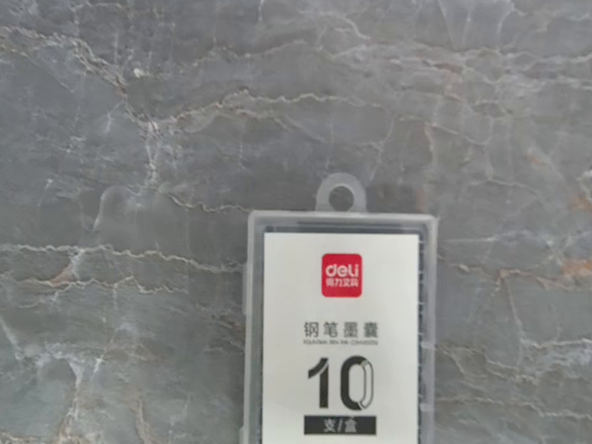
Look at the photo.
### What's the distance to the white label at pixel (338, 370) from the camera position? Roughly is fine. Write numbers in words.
twelve centimetres

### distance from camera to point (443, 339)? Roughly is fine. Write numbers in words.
thirteen centimetres

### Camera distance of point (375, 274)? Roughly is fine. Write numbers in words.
twelve centimetres

